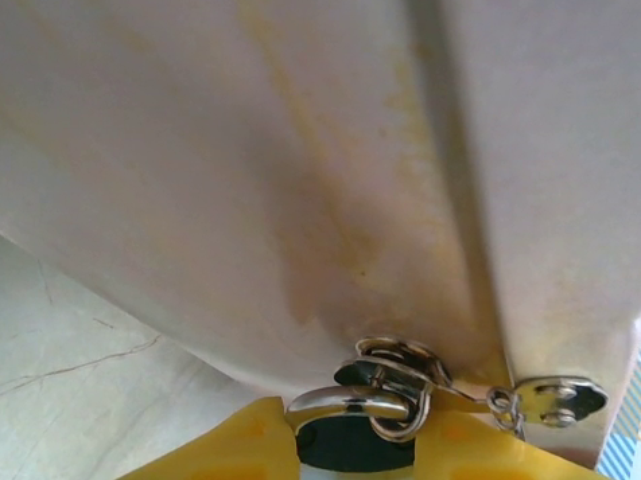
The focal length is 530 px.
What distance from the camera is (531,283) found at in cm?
6.3

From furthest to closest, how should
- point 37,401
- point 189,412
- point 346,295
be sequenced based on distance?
point 189,412 → point 37,401 → point 346,295

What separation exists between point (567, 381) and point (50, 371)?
10.7 cm

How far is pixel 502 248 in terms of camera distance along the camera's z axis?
0.06 meters

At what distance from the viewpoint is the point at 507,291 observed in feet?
0.21

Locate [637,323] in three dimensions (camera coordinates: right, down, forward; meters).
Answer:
(0.040, 0.011, 0.065)

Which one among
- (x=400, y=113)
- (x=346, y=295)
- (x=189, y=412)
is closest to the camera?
(x=400, y=113)

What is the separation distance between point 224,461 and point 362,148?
46 mm

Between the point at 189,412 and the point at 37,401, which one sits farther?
the point at 189,412

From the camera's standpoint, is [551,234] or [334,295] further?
[334,295]

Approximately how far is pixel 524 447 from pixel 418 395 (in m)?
0.02

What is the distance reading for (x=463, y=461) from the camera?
7.0cm

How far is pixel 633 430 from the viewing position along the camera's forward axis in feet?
1.88

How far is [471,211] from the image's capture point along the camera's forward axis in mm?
57

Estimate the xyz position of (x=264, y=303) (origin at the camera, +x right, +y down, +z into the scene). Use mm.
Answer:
(-9, 10, 88)

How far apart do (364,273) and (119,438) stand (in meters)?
0.10

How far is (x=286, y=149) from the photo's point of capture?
59 millimetres

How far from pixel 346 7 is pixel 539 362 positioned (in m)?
0.06

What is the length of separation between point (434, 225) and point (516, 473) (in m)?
0.04

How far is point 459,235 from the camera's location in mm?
60

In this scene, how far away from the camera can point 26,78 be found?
0.06 meters

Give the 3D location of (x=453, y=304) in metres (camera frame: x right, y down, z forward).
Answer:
(0.018, 0.009, 0.070)

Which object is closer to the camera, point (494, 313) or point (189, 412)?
point (494, 313)
